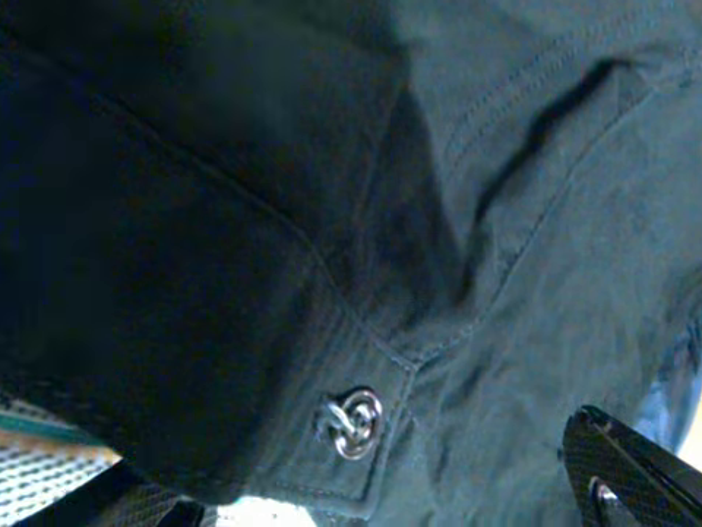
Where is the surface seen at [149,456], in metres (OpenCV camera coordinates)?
(-0.031, 0.030, 0.077)

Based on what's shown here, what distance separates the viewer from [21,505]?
81 millimetres

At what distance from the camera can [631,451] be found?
72 mm

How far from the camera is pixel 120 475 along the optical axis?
7.0cm

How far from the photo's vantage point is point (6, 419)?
0.077 meters

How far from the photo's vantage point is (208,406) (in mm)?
84

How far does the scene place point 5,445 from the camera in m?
0.077

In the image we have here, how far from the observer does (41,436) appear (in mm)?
80

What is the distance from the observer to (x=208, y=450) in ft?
0.274

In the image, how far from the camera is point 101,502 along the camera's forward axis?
6.5 centimetres
